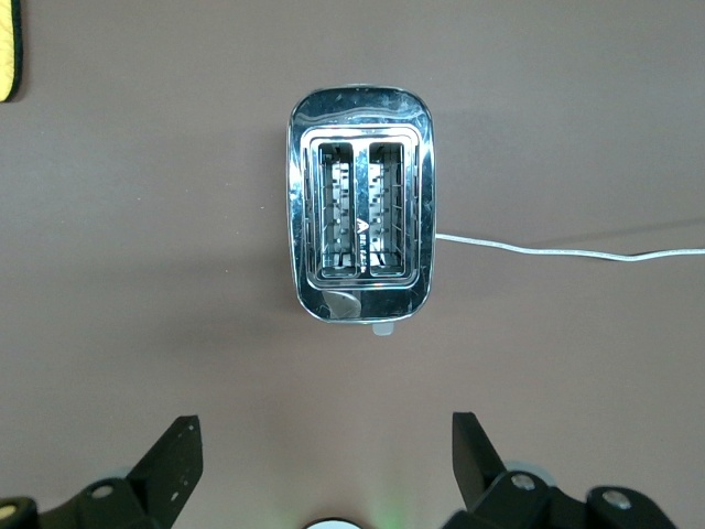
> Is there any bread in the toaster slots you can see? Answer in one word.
No
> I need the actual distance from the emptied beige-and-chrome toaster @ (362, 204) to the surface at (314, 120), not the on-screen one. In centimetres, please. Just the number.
9.8
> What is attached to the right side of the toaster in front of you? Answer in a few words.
A power cord
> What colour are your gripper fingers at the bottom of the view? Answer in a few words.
Black
